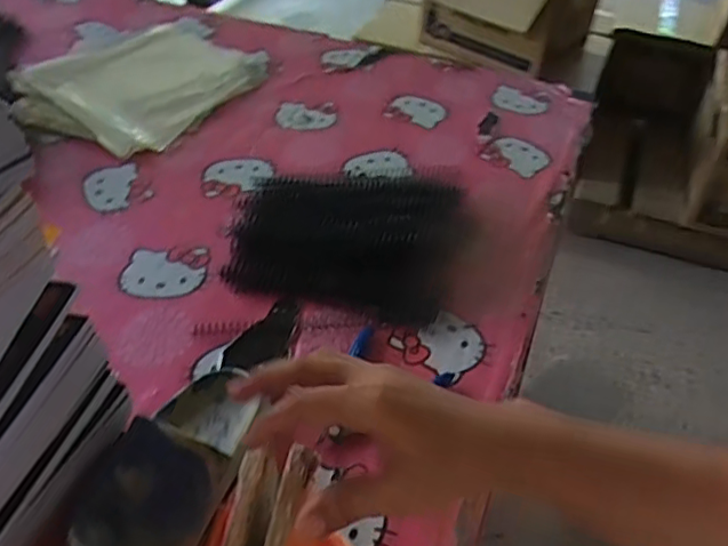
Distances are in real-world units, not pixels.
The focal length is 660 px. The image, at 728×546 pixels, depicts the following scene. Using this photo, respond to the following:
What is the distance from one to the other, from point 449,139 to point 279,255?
30.3cm

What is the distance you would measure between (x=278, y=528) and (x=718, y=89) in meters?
1.946

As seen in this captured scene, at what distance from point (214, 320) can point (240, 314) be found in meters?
0.023

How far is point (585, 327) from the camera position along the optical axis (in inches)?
69.04

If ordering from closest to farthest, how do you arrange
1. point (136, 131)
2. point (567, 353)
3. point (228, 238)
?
point (228, 238)
point (136, 131)
point (567, 353)

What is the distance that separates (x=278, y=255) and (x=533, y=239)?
26.3cm

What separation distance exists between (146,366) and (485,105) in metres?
0.579

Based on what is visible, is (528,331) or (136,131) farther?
(136,131)

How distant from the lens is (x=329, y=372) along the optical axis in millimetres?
347

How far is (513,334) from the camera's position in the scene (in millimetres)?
591

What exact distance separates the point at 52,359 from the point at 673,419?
1599 millimetres

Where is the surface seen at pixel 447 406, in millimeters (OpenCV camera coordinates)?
(43, 68, 339)

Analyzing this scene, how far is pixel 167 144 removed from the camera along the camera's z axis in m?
0.782

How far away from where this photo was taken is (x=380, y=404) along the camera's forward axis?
324mm

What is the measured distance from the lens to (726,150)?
166.5cm

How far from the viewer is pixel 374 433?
1.070 ft

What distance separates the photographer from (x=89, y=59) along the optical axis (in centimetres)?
85.2

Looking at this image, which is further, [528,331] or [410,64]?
[410,64]

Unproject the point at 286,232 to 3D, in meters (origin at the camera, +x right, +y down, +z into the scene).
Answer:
(-0.074, -0.039, 0.634)

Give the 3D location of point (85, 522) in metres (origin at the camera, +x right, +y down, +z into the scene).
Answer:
(-0.185, 0.166, 0.440)

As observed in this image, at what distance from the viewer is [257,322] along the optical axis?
1.930 feet

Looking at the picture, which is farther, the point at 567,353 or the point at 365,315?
the point at 567,353

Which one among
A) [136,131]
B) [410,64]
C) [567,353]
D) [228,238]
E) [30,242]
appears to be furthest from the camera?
[567,353]
